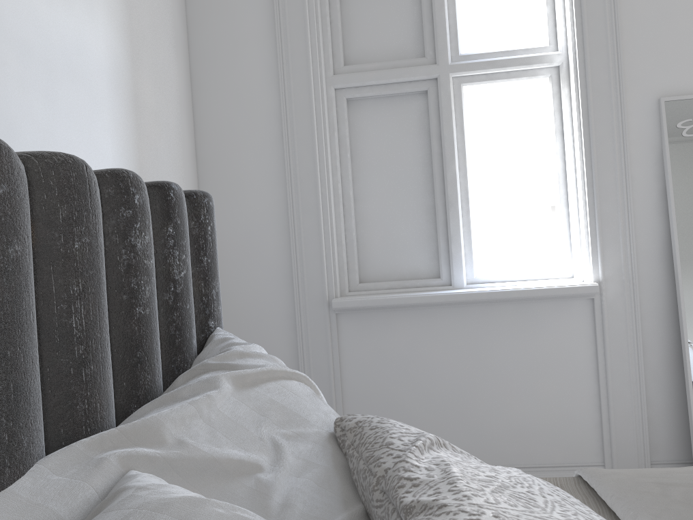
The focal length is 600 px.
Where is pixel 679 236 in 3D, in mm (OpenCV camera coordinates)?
(1325, -94, 2401)

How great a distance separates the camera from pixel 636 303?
8.06 ft

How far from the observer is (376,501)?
79cm

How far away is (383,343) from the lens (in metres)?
2.61

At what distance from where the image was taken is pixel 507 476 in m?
0.81

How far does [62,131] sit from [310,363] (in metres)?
1.40

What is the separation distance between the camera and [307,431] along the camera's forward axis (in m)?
0.99

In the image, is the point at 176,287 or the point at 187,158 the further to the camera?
the point at 187,158

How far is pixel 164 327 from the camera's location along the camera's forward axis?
108cm

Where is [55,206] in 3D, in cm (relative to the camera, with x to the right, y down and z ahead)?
(-37, -7, 76)

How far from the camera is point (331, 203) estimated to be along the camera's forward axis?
263cm

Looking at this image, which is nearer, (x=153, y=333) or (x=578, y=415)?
(x=153, y=333)

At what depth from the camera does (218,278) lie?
52.7 inches

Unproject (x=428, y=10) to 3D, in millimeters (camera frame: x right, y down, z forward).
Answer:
(362, -1097, 2658)

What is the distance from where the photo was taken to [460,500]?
65cm

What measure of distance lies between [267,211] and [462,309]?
941 millimetres

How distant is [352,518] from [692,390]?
2049 mm

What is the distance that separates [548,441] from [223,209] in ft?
5.61

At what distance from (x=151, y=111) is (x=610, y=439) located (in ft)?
7.34

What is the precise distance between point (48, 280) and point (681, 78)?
8.33 feet

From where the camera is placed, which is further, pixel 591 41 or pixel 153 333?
pixel 591 41

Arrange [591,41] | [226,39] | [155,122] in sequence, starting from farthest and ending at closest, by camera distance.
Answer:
[226,39] > [591,41] > [155,122]

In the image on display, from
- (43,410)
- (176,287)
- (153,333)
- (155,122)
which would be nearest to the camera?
(43,410)
